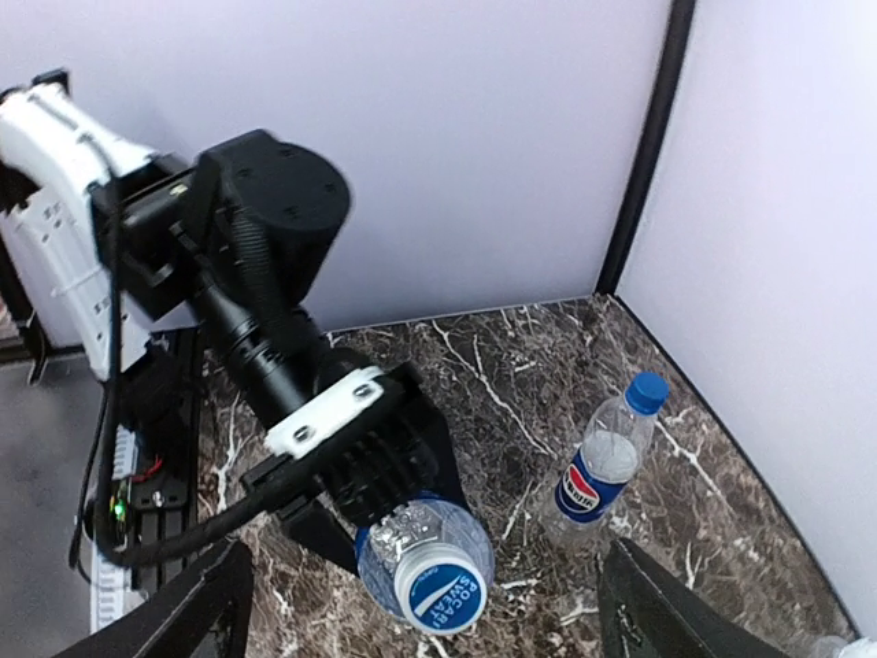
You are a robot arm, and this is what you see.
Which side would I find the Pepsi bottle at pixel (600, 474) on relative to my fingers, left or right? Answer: right
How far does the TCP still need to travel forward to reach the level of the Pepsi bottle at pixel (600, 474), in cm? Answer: 21.2
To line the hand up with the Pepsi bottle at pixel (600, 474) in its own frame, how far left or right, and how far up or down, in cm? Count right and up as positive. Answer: [14.5, -17.6]
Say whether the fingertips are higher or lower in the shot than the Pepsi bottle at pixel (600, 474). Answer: lower
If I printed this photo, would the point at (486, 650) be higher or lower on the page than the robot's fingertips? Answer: lower
